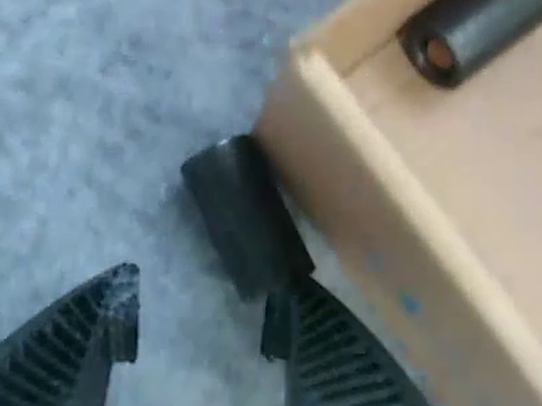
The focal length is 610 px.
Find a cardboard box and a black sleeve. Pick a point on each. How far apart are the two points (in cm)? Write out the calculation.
Cardboard box: at (440, 234), depth ≈ 9.2 cm
Black sleeve: at (242, 216), depth ≈ 13.1 cm
Difference in the image plane ≈ 2.6 cm
Depth difference = 13.1 - 9.2 = 3.9 cm
Straight-line distance = sqrt(difference in the image plane^2 + depth difference^2) = sqrt(2.6^2 + 3.9^2) = 4.7 cm
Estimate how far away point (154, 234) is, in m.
0.142
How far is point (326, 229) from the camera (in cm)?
13.4
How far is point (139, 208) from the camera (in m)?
0.143
